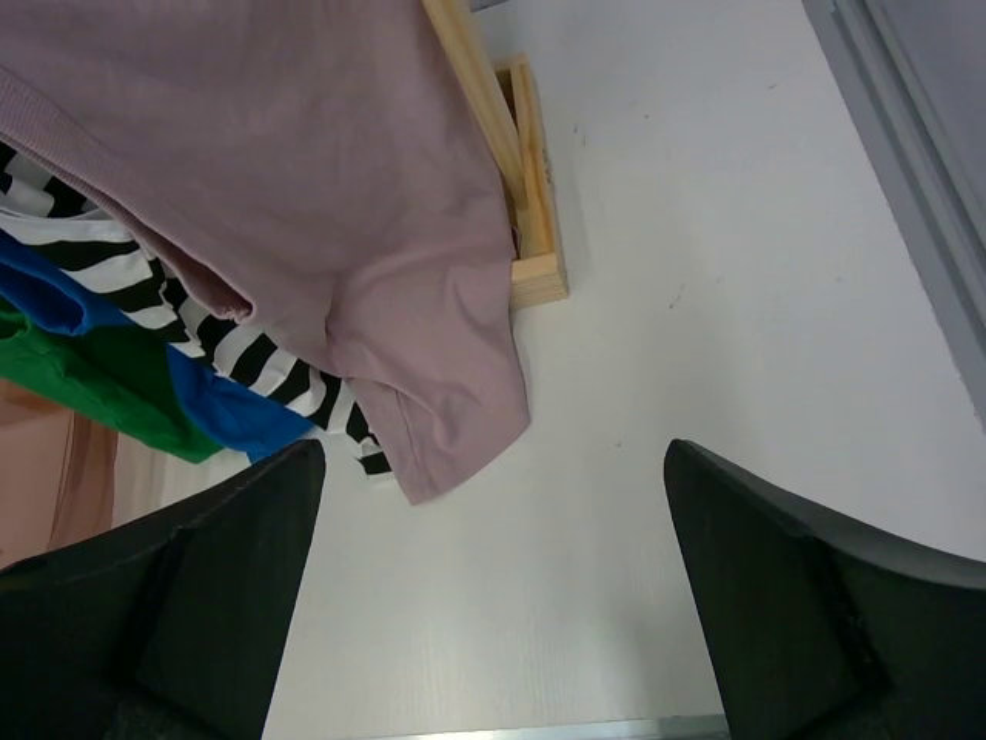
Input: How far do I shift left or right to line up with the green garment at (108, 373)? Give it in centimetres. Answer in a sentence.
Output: The left/right gap between the gripper fingers and the green garment at (108, 373) measures 28.9 centimetres to the left.
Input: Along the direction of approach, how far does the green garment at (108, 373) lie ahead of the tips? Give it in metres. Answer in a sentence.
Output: The gripper's remaining advance to be level with the green garment at (108, 373) is 0.209 metres.
